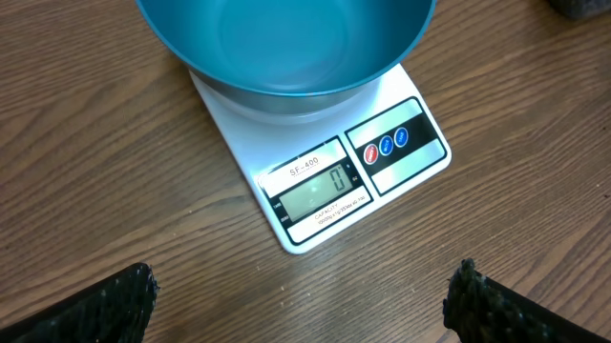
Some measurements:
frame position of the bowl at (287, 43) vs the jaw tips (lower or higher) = higher
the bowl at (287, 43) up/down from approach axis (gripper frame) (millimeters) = up 57
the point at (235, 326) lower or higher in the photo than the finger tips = lower
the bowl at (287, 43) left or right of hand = left
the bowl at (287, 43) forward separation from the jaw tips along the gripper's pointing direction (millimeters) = 174
